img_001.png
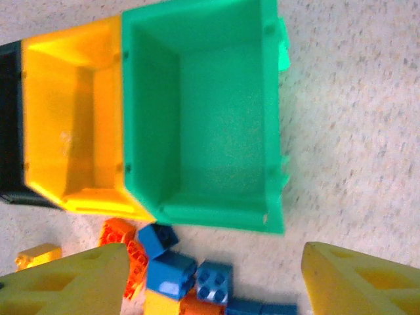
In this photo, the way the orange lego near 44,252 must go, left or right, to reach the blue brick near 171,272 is right.
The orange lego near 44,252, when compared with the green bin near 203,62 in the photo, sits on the left.
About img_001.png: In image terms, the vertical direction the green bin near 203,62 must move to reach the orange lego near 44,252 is down.
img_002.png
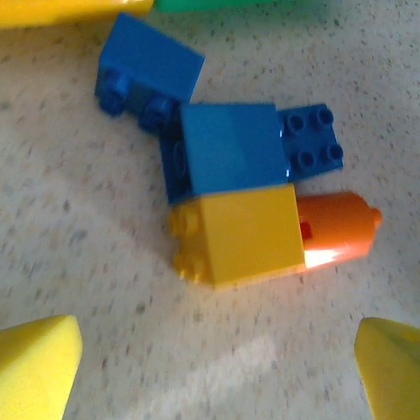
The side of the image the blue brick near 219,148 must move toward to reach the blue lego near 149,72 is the left.
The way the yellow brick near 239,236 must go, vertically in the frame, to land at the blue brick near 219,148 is up.
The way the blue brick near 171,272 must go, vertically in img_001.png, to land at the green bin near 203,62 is up.
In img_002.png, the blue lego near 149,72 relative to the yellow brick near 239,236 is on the left.
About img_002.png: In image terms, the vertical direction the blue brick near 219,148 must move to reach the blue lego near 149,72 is up.
